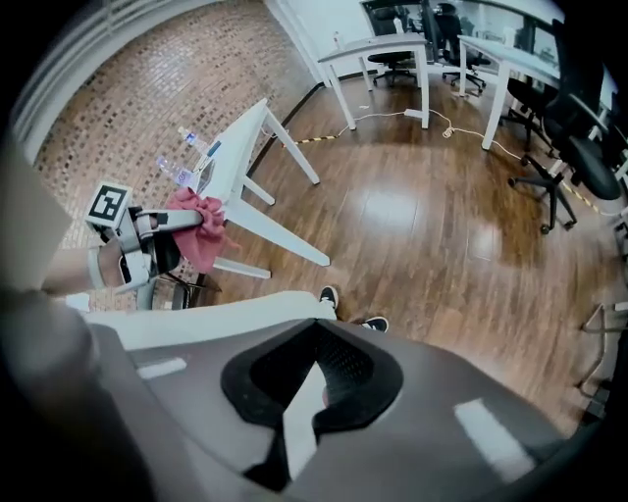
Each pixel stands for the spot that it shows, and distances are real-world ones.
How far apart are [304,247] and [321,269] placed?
26.0cm

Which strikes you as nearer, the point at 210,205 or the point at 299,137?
the point at 210,205

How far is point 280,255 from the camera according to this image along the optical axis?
109.6 cm

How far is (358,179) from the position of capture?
40.98 inches

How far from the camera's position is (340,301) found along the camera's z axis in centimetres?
83.2

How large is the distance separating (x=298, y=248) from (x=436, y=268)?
2.450 ft

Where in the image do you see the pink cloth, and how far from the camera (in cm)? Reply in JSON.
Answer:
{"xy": [197, 236], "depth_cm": 22.1}

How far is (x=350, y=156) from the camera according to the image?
1.143 meters

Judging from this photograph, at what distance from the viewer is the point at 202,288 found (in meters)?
1.385

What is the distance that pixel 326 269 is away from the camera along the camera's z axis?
927 millimetres

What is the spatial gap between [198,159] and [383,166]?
189.3 cm

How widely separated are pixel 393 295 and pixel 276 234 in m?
0.675

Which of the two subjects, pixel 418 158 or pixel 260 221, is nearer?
pixel 260 221

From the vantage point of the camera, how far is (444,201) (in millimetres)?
757

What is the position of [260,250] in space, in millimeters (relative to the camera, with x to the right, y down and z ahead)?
(-493, 34, 1191)

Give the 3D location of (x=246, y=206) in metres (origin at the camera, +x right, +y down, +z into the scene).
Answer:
(-0.228, -0.126, 0.430)

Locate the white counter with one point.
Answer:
[236, 148]

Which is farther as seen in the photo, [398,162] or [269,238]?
[398,162]

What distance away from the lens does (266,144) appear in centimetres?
181.6
